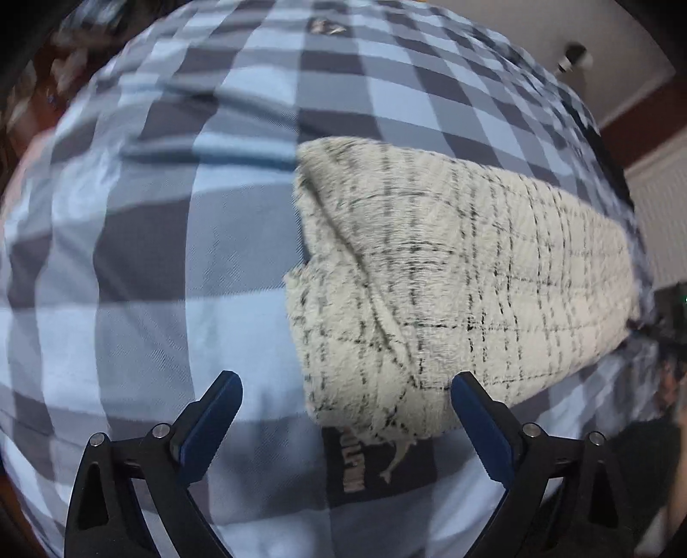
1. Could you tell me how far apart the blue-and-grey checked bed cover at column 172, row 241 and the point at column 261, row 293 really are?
Around 7.4cm.
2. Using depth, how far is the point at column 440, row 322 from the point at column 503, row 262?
6.6cm
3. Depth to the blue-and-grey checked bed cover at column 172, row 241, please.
Depth: 14.6cm.
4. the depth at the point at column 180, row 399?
Close to 12.9cm.
